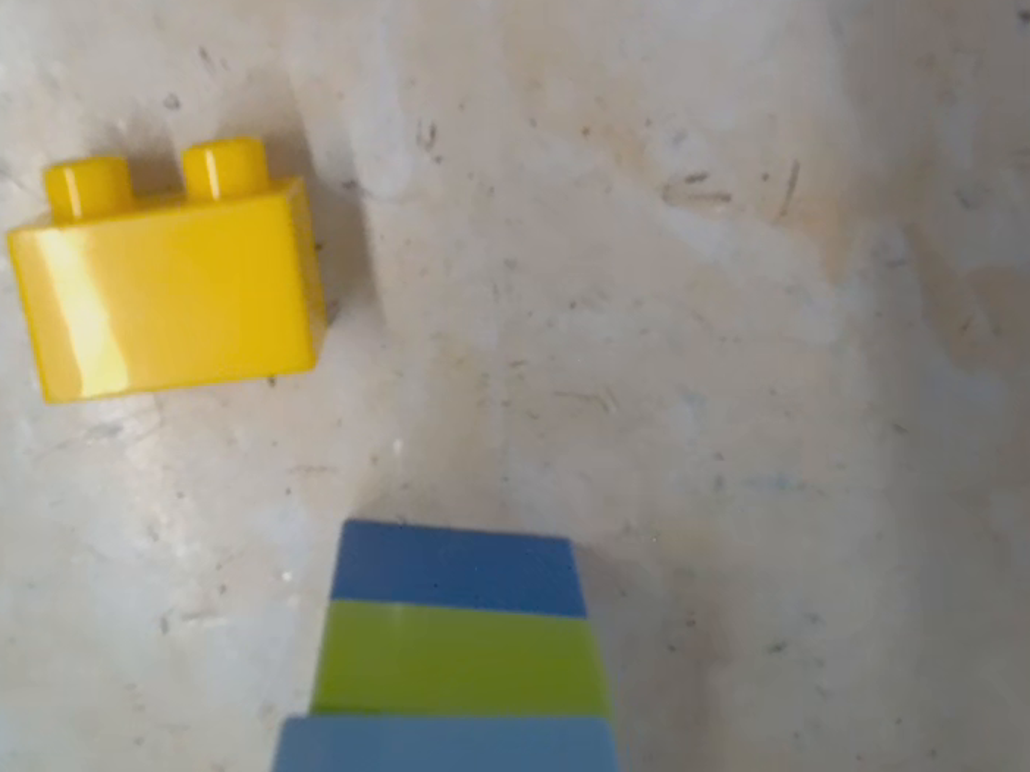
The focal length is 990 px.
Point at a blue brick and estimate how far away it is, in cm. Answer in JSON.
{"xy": [439, 568], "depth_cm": 12.1}
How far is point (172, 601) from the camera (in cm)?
13.6
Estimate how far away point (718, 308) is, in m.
0.125
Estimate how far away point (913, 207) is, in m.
0.122
